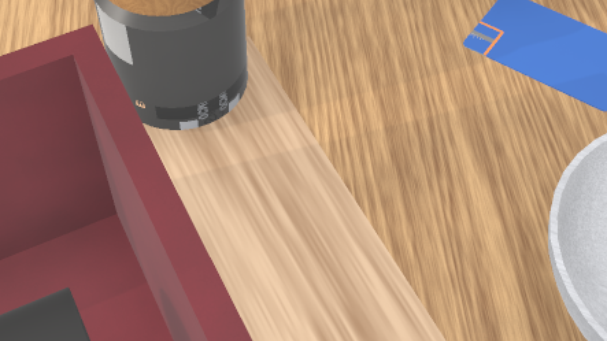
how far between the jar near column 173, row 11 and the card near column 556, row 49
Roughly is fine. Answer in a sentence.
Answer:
Between the jar near column 173, row 11 and the card near column 556, row 49, the distance is 0.23 metres.
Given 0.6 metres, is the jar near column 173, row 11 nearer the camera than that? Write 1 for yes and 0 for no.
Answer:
1
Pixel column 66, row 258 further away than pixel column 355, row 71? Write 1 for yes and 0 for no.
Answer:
0
